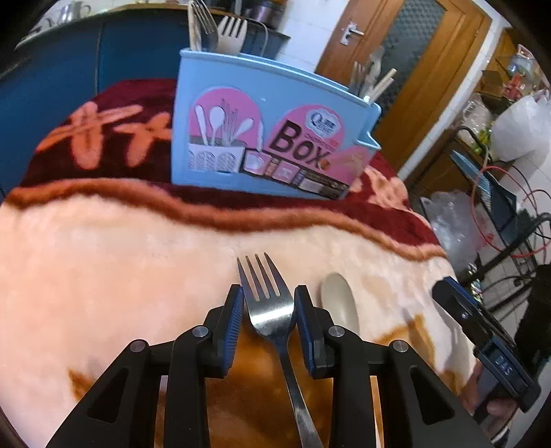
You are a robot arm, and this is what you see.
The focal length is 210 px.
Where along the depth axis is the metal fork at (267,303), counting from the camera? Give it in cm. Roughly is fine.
Around 12cm.

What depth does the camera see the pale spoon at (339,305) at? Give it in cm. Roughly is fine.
Around 14cm.

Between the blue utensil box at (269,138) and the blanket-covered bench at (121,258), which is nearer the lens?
The blanket-covered bench.

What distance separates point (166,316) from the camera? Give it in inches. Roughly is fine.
Around 4in.

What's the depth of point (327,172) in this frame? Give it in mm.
Around 186mm.

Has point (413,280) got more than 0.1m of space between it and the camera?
Yes.

